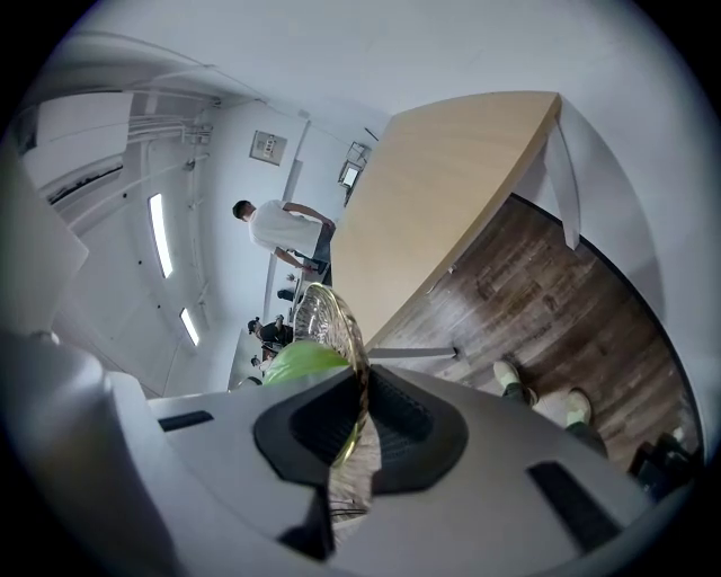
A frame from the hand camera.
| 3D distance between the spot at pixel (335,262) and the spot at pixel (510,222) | 1097 mm |
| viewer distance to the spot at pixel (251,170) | 2245 mm |
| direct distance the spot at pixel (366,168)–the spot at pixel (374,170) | 182 mm |
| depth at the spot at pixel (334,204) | 3032 mm |
